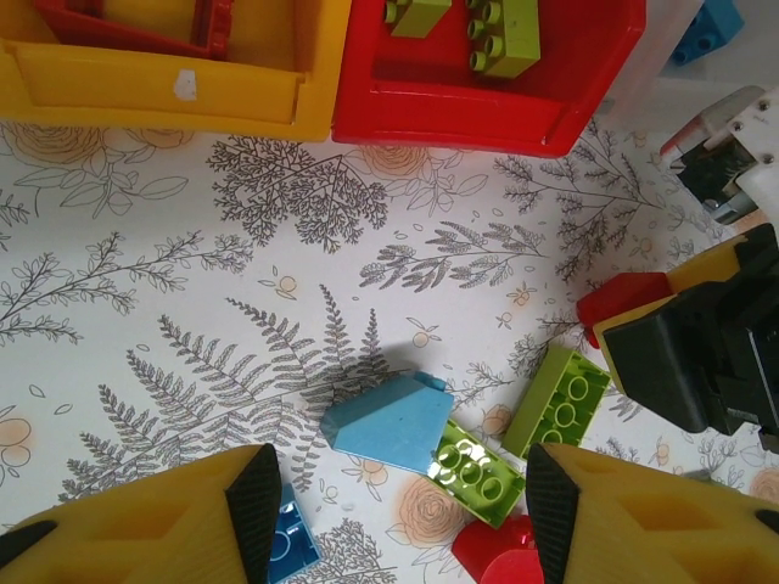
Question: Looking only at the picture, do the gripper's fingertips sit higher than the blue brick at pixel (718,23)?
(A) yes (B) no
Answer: B

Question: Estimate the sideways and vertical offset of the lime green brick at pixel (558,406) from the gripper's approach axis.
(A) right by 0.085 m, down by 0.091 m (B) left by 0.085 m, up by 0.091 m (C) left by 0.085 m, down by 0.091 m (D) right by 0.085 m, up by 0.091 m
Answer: A

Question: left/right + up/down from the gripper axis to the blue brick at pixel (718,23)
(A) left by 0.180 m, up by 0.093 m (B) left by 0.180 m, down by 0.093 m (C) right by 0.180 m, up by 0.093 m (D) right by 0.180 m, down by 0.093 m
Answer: C

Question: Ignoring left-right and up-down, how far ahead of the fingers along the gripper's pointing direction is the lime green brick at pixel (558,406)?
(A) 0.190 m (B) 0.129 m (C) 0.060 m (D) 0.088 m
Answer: B

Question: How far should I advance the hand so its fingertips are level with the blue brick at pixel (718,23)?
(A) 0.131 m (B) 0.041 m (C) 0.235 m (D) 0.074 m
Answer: C

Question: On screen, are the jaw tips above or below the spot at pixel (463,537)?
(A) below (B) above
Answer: B

